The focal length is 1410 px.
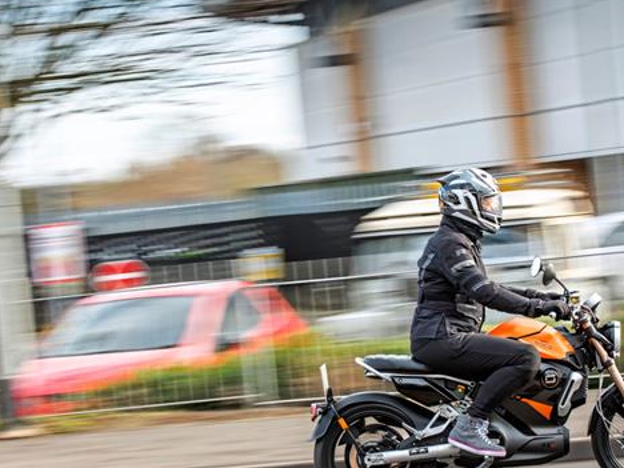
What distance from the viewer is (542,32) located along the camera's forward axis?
113 feet

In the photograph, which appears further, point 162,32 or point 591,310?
point 162,32

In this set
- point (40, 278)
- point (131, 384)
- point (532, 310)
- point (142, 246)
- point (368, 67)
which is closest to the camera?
point (532, 310)

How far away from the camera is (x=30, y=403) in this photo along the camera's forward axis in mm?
12582

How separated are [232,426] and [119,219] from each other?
19.9 m

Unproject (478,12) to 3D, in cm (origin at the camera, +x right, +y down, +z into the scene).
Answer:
(412, -550, 3517)

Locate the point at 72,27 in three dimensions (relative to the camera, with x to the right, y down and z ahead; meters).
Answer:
(-2.12, -1.84, 12.42)

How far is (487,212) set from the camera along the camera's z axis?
7671mm

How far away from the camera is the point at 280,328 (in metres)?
12.7

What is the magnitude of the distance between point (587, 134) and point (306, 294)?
70.6 feet

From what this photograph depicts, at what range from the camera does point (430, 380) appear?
7769mm

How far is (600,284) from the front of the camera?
13.0 meters

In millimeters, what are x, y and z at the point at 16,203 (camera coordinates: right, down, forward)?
(-2766, -288, 13070)

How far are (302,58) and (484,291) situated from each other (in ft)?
109

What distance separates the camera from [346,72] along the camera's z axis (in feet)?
130

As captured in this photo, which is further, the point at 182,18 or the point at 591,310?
the point at 182,18

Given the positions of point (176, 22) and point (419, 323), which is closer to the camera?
point (419, 323)

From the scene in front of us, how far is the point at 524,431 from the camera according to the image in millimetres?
7677

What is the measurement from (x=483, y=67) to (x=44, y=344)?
24.5 metres

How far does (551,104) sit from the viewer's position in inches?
1353

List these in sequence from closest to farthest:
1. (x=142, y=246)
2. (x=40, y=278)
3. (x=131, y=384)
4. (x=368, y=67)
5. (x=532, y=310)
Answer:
1. (x=532, y=310)
2. (x=131, y=384)
3. (x=40, y=278)
4. (x=142, y=246)
5. (x=368, y=67)

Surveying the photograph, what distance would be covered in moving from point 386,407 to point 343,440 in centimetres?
31

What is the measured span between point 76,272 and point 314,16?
15.7 m
